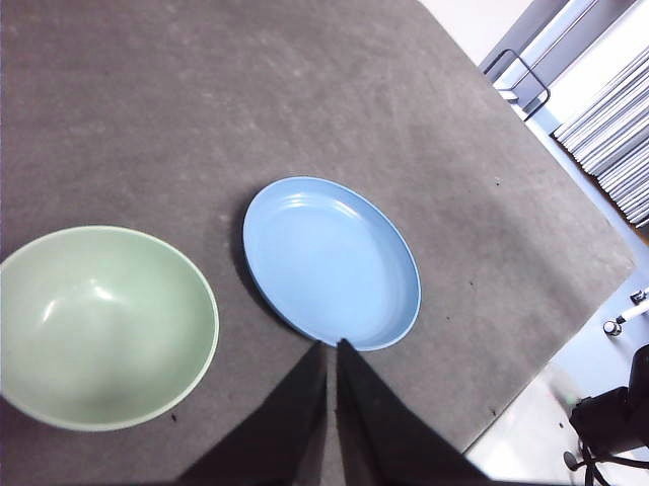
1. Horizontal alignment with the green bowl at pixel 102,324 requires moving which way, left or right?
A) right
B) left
B)
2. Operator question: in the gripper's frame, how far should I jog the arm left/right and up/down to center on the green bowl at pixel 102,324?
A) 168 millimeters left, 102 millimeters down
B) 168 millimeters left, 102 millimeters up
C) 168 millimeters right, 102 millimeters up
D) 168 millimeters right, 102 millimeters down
A)
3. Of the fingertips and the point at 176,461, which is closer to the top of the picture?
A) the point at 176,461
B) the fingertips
B)
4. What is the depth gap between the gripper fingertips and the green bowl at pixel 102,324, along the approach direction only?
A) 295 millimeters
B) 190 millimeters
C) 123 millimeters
B)
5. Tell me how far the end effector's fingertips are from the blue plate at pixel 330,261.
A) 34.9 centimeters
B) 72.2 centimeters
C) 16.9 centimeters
A)
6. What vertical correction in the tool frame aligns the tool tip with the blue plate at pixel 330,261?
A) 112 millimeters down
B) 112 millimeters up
A)
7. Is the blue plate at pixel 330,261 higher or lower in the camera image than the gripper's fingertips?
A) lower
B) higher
B)
